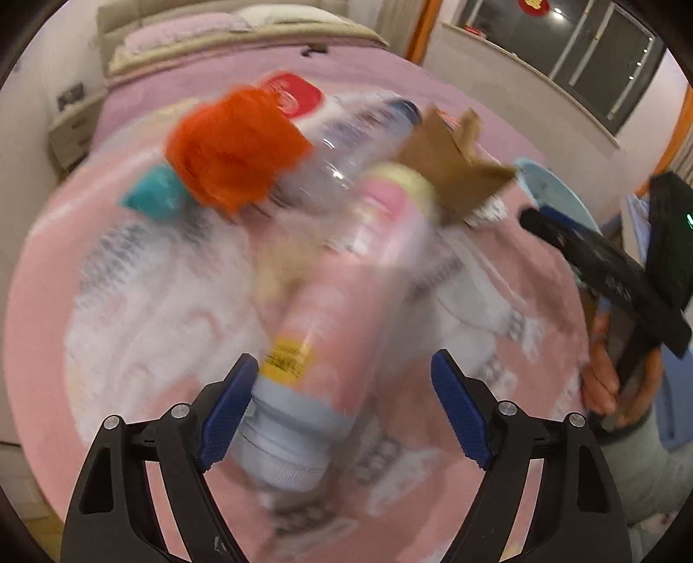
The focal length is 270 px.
Ignore everything else; how wide is the pink yogurt drink bottle (mm)? A rough figure will do. Write numbers in words. -> forty-two millimetres
How far off is the pink yogurt drink bottle from whoever took this picture (mm)? A rough figure will do. Write numbers in words. -> eighty-nine millimetres
